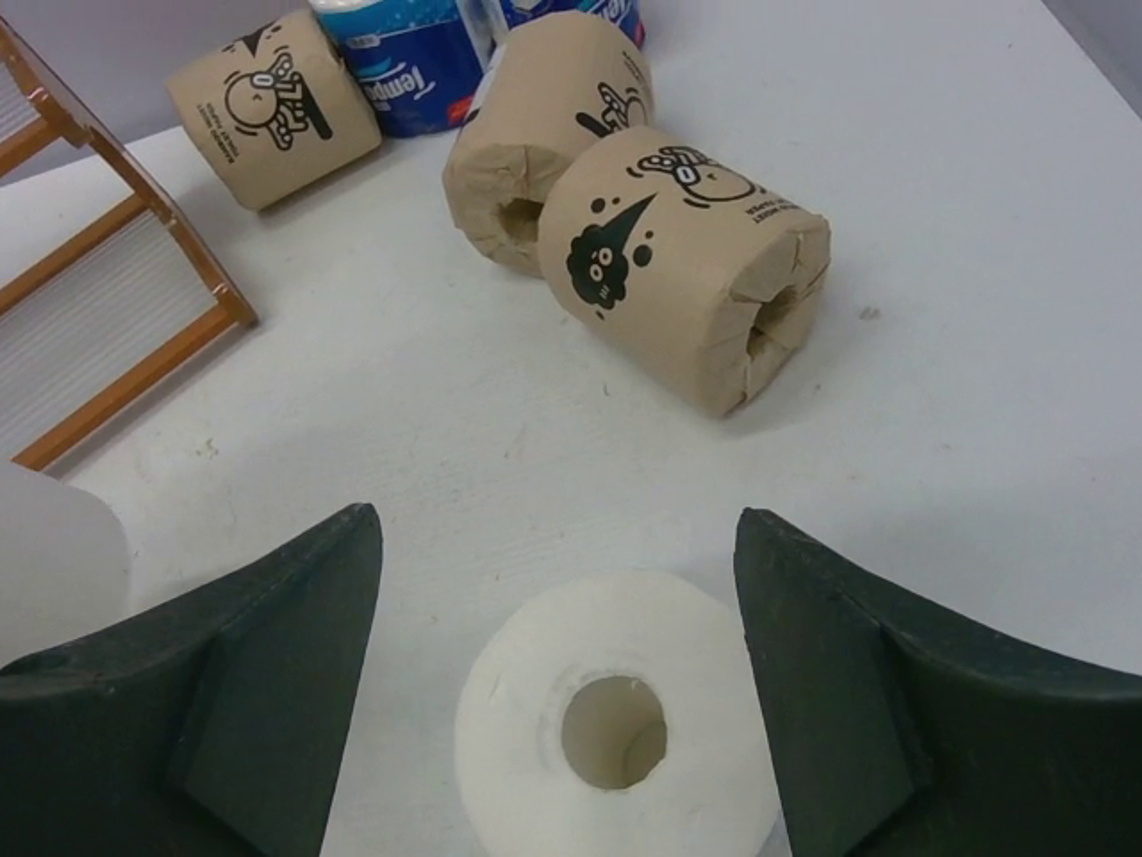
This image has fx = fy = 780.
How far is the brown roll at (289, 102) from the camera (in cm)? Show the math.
True size ≈ 11.2 cm
Edges: (200, 150), (348, 71)
Size in the image = √((348 − 200)² + (150 − 71)²) = 168 px
Depth = focal length × true size ÷ size in the image = 780 × 11.2 ÷ 168 = 52.0 cm
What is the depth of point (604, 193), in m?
0.361
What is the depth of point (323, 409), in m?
0.476
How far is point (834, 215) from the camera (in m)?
0.450
